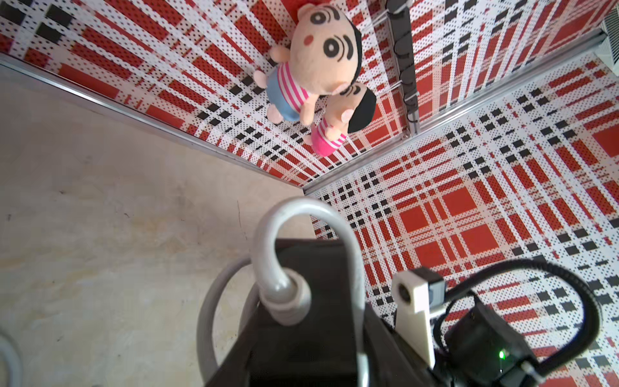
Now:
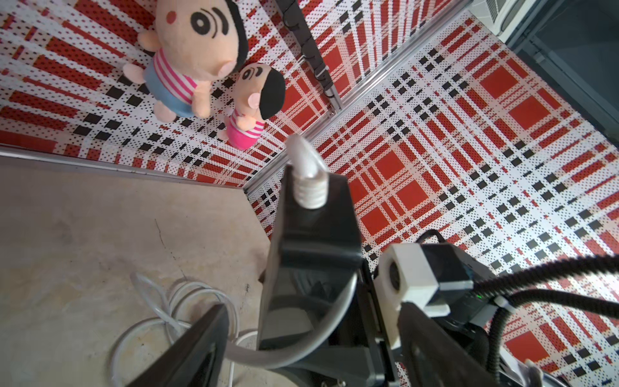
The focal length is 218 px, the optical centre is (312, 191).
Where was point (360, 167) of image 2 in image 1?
[425, 196]
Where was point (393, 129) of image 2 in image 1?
[470, 164]
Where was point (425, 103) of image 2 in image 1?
[515, 144]
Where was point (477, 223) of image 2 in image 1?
[556, 291]
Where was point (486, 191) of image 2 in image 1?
[577, 259]
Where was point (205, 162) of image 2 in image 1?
[280, 158]
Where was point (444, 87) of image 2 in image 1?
[543, 132]
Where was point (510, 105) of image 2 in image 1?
out of view
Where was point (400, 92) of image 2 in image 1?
[487, 128]
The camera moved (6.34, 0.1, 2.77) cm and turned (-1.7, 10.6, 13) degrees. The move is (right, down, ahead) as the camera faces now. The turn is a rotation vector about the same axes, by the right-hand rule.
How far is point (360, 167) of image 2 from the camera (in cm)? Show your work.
Match in image 1: (425, 196)
Lens distortion: small
With the camera's turn undone = (425, 196) rotated by (1.7, -10.6, -13) degrees = (376, 170)
Parallax in x = 376 - 360 = 16 px
Pixels from centre = 376 - 312 = 64 px
Depth = (focal length · move right - pixels from centre · move ahead) / parallax = (218 · 6.34 - 64 · 2.77) / 16 = (1382.12 - 177.28) / 16 = 1204.84 / 16 = 75.3 cm
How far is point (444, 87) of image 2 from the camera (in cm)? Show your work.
Match in image 1: (543, 132)
Lens distortion: small, but non-square pixels can throw off triangulation
Depth ≈ 68.8 cm
